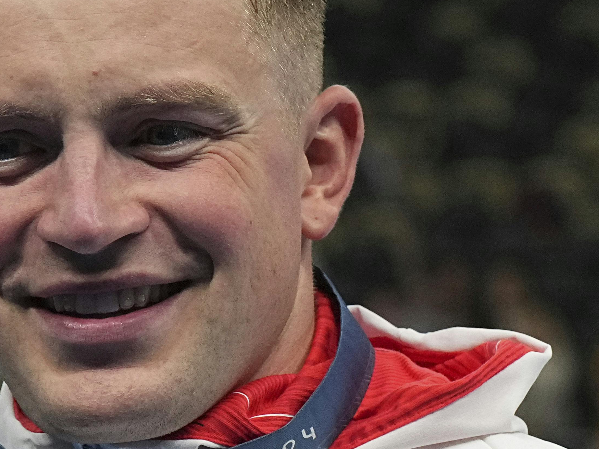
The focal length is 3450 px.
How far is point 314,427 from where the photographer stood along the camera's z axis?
11.1ft

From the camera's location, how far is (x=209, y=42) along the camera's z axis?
10.6 ft

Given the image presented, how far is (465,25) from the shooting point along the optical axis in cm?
2487

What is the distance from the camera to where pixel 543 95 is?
23626mm

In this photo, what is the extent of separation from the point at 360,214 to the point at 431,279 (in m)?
3.25

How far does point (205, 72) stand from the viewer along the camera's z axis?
10.6 feet

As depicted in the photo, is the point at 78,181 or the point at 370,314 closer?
the point at 78,181

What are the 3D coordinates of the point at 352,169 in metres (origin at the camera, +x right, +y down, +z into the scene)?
(0.06, -0.06, 3.68)

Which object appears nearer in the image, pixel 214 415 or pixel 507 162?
pixel 214 415

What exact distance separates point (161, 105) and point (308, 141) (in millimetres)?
427

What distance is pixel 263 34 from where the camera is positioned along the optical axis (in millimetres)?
3358

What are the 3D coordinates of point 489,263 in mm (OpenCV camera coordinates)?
(1044, 214, 19038)

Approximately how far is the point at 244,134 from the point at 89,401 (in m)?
0.30

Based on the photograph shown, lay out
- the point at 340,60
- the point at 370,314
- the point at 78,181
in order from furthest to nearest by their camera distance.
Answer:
1. the point at 340,60
2. the point at 370,314
3. the point at 78,181

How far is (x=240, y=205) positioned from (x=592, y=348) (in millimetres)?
15558

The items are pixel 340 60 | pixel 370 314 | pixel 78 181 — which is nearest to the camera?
pixel 78 181

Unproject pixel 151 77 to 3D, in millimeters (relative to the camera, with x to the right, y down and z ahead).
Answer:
(-136, -135, 3181)

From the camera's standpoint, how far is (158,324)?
3291 millimetres

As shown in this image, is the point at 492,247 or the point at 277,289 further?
the point at 492,247

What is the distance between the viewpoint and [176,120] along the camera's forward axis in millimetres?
3234

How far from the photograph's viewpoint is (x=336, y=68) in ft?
77.5

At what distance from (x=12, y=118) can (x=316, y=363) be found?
0.61m

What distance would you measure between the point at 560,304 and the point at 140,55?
624 inches
